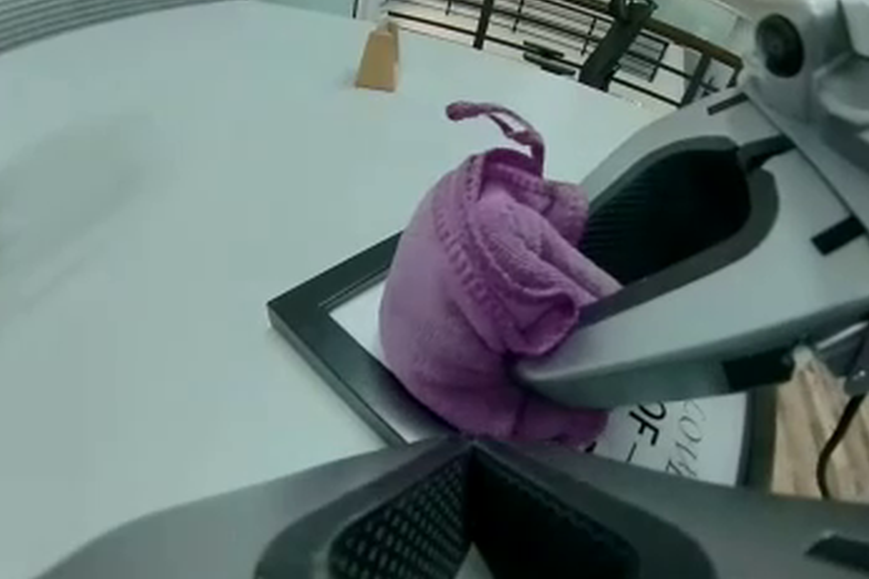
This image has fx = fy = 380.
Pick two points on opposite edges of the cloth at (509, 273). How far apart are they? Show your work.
Physical size ≈ 7.0 cm
Endpoints: (394, 265), (617, 282)
Size in the image = √((617 - 394)² + (282 - 265)²) = 224 px
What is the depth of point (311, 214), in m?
0.20
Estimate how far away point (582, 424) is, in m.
0.12
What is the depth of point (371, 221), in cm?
20.9
